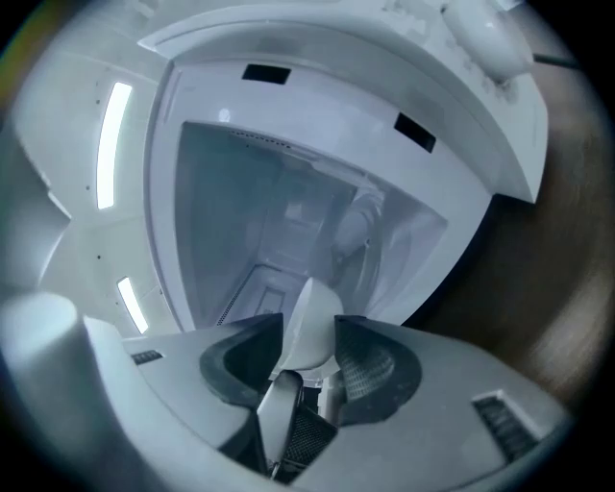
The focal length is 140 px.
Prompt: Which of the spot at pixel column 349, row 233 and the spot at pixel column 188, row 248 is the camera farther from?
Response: The spot at pixel column 349, row 233

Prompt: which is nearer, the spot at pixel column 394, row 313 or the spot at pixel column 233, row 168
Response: The spot at pixel column 394, row 313

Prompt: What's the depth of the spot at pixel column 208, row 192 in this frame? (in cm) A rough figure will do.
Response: ~10cm

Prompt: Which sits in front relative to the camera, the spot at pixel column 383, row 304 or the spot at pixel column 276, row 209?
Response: The spot at pixel column 383, row 304

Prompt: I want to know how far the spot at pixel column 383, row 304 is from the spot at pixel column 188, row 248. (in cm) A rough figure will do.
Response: ~17cm

